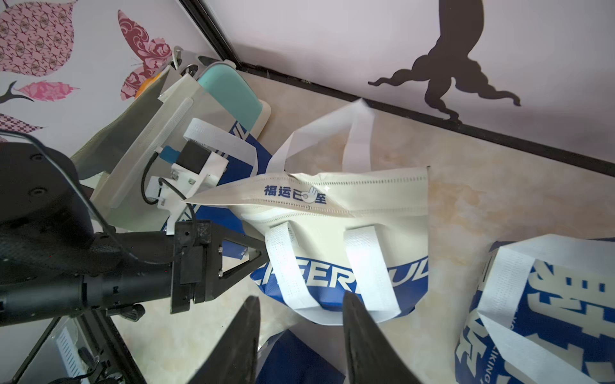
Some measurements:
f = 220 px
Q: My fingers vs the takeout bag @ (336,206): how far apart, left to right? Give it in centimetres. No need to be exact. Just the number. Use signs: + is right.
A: 3
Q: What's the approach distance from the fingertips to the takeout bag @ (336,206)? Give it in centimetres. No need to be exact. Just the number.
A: 9
